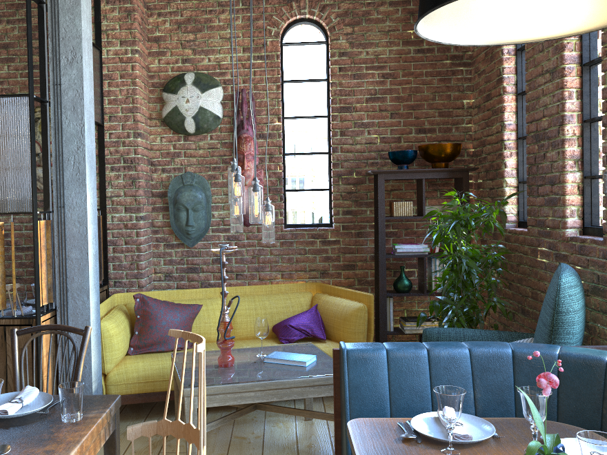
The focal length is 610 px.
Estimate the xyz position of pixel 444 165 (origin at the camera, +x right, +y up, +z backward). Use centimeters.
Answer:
(109, 49, -486)

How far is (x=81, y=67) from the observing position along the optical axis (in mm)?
3512

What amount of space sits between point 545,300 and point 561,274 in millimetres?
227

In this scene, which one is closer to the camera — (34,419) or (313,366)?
(34,419)

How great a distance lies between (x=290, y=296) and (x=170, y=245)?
1.10 meters

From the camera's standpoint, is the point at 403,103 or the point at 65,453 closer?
the point at 65,453

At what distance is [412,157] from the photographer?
15.6 feet

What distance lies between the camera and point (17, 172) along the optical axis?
3.29 m

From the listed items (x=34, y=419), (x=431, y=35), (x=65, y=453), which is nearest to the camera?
(x=431, y=35)

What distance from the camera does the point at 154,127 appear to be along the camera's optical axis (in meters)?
5.05

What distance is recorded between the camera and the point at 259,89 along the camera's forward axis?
505 centimetres

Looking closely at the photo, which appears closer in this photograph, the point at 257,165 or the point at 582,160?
the point at 582,160

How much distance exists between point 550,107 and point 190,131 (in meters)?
2.70

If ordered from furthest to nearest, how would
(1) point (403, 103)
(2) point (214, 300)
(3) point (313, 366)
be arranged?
(1) point (403, 103), (2) point (214, 300), (3) point (313, 366)

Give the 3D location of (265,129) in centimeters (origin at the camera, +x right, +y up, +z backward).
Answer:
(-32, 82, -507)

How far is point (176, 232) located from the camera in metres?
5.03

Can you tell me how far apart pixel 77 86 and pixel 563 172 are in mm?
2855

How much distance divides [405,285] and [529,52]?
1892mm

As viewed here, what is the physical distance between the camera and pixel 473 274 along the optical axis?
385 centimetres

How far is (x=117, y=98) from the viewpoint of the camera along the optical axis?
4.66 meters

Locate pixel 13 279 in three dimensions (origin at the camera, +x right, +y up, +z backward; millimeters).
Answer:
(-1632, -295, -3292)

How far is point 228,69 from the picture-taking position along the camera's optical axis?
16.5 ft

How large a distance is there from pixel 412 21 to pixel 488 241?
189 centimetres
